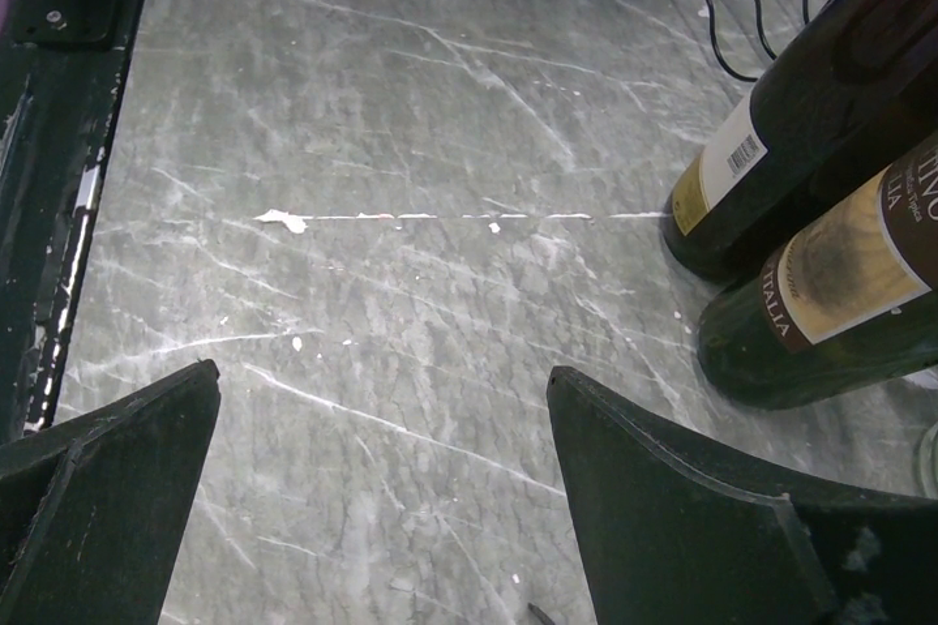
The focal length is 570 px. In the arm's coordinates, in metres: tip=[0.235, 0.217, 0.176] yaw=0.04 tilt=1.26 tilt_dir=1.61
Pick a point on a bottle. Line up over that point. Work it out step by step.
Bottle: pixel (827, 328)
Going straight down, the gripper lands at: (387, 464)
Gap right in the picture: about 0.182 m
Gap up in the picture: about 0.043 m
Picture right, in the arm's axes = (cos(yaw), sin(yaw)) = (cos(0.04), sin(0.04)) = (0.999, 0.040)
Picture up, in the arm's axes = (-sin(yaw), cos(yaw)) = (-0.040, 0.999)
Move = gap right * picture right + gap up * picture up = 0.182 * (0.999, 0.040) + 0.043 * (-0.040, 0.999) = (0.180, 0.050) m
Target = tip + move = (0.235, 0.217) + (0.180, 0.050) = (0.415, 0.267) m
Length of the move = sqrt(0.180^2 + 0.050^2) = 0.187 m
Lined up to begin with (within 0.02 m)? 0.187 >= 0.02, so no
